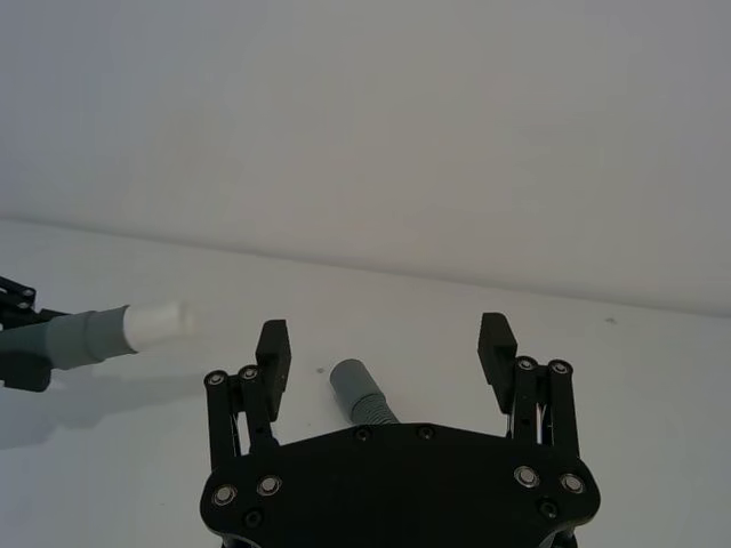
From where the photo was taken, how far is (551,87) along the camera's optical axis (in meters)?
0.355

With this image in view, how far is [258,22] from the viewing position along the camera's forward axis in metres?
0.375

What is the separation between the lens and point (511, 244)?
43.3cm

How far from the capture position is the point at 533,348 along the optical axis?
37.8cm

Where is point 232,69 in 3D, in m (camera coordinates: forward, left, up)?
(0.401, 0.122, 0.185)

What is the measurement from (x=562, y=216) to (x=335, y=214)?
21.6cm

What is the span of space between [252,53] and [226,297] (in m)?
0.220

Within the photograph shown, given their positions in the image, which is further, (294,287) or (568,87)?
(294,287)

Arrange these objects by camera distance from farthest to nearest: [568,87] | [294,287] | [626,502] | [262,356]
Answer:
[294,287] → [568,87] → [626,502] → [262,356]

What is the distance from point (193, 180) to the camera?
0.471 metres

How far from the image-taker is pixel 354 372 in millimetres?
292

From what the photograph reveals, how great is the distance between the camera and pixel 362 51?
0.370 metres

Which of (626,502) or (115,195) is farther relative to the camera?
(115,195)

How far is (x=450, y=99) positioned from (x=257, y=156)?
0.631 ft

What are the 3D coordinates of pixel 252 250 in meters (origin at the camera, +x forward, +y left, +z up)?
(0.503, 0.128, 0.026)

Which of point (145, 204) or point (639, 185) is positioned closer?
point (639, 185)

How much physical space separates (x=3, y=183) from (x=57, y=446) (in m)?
0.392

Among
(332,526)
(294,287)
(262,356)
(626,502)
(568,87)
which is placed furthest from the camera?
(294,287)

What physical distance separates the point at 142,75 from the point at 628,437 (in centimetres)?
50.6

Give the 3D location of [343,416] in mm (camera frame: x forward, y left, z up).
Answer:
(315, 17, -100)

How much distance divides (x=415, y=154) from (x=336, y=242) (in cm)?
12.6

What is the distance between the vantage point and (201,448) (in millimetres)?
290

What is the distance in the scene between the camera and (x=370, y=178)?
1.406 ft
